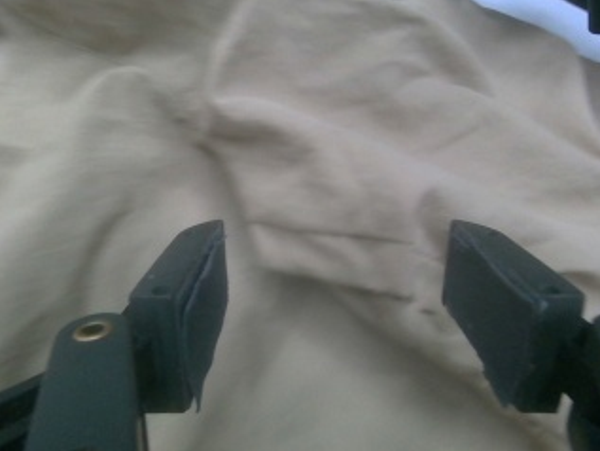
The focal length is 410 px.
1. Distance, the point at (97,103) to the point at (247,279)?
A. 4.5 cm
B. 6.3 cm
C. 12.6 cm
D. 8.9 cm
D
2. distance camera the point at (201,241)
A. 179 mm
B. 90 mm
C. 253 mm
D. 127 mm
B
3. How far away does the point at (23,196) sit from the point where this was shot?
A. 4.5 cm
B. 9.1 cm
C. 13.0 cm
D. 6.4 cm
C
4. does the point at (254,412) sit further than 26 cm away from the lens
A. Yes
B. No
B
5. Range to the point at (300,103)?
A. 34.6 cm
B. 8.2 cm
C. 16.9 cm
C
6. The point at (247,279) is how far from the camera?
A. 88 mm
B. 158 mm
B
